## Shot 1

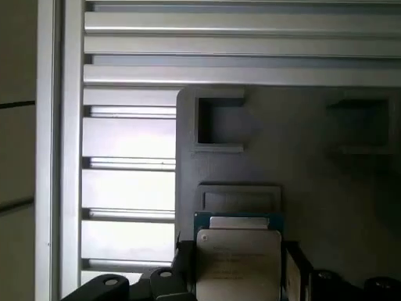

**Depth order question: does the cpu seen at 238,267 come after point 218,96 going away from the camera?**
no

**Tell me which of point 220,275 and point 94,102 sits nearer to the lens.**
point 220,275

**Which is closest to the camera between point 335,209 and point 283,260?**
point 283,260

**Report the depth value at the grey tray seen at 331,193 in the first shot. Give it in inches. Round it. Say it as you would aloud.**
nine inches

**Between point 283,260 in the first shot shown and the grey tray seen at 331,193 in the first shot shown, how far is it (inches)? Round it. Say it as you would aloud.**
four inches

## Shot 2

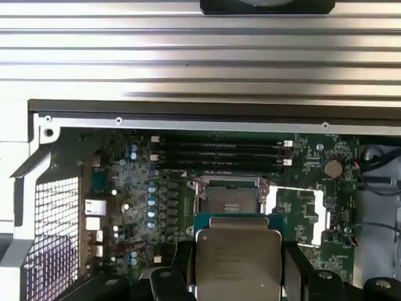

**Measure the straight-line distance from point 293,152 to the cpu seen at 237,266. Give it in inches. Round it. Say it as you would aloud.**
nine inches

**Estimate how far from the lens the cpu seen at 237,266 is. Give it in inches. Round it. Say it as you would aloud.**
six inches

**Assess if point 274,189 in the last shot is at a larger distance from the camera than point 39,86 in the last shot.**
no

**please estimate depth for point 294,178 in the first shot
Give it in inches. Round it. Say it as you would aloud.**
nine inches

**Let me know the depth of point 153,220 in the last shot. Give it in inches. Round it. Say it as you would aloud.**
fourteen inches

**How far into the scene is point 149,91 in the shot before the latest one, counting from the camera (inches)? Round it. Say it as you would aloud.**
nine inches

